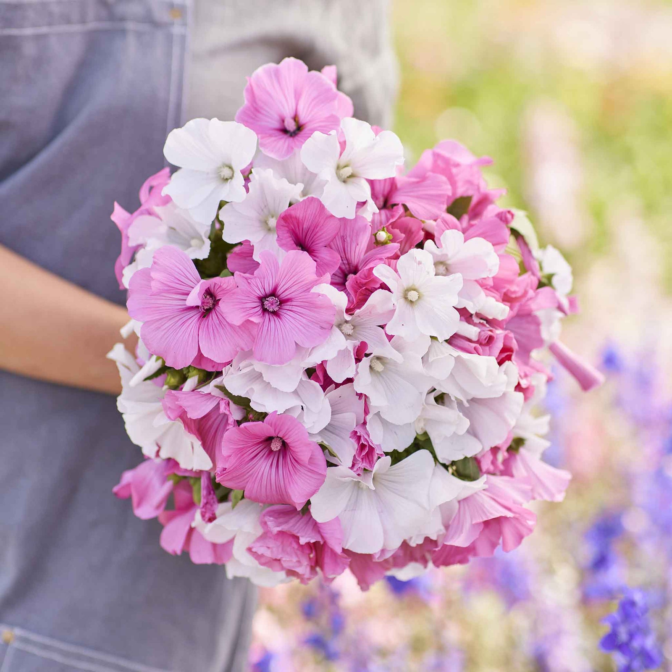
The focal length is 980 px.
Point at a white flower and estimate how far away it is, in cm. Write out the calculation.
Location: (153, 418)
Edge pixels: (107, 353), (189, 468)
Apparent span = √((189 − 107)² + (468 − 353)²) = 141 px
Physical span ≈ 8.9 cm
Depth = focal length × physical span / apparent span = 980 × 8.9 / 141 = 61.9 cm
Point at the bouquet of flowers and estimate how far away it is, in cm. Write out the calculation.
Location: (335, 345)
Edge pixels: (250, 78), (415, 570)
Apparent span = √((415 − 250)² + (570 − 78)²) = 519 px
Physical span ≈ 31.1 cm
Depth = focal length × physical span / apparent span = 980 × 31.1 / 519 = 58.7 cm
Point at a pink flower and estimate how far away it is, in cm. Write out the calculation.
Location: (183, 311)
Edge pixels: (143, 268), (230, 360)
Apparent span = √((230 − 143)² + (360 − 268)²) = 127 px
Physical span ≈ 7.3 cm
Depth = focal length × physical span / apparent span = 980 × 7.3 / 127 = 56.3 cm
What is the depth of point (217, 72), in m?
0.800
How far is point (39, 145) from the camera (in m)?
0.773
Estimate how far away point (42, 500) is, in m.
0.807
